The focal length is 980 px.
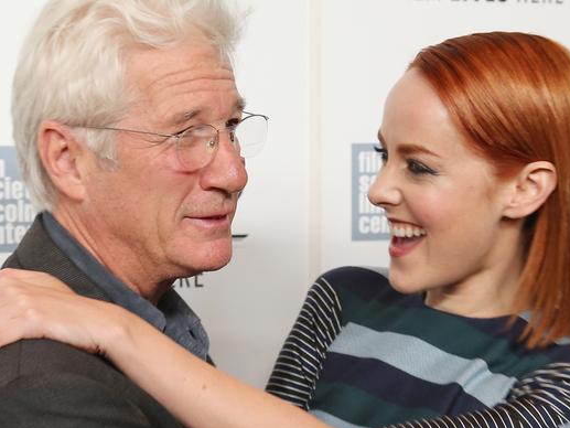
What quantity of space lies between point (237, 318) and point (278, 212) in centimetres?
23

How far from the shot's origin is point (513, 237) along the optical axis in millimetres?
1353

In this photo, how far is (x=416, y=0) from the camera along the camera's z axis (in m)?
2.00

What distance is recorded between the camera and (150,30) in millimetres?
1192

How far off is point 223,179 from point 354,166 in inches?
29.5

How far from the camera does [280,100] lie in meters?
1.94

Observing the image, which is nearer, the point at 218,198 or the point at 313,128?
the point at 218,198

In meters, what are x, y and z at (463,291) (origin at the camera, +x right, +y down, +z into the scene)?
(0.25, 0.11, 1.38)

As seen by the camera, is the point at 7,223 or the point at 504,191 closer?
the point at 504,191

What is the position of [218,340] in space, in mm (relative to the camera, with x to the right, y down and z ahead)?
(-132, 253, 1956)

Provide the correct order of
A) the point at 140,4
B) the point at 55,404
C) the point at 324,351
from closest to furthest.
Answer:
the point at 55,404 → the point at 140,4 → the point at 324,351

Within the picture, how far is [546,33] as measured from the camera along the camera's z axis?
6.82ft

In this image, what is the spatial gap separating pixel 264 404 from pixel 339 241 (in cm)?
91

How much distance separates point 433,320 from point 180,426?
1.39ft

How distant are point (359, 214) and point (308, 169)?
0.14 m

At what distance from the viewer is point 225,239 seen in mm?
1291

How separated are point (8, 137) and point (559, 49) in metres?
1.03

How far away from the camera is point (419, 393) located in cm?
131

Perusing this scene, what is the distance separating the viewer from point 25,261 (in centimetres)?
115

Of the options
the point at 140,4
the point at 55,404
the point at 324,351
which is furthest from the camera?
the point at 324,351

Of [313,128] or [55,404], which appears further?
[313,128]

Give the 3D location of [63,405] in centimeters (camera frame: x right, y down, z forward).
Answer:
(-21, 18, 95)

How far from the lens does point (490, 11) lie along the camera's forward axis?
2037 millimetres
